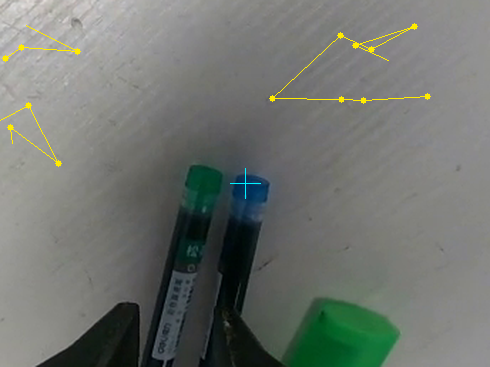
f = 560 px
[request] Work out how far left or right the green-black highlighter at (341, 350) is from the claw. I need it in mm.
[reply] 48mm to the right
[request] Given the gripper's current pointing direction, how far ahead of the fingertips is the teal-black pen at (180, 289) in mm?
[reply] 11mm
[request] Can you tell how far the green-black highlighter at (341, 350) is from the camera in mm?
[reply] 162mm
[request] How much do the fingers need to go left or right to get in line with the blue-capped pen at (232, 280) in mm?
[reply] 16mm to the right
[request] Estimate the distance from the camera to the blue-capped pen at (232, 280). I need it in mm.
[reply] 160mm
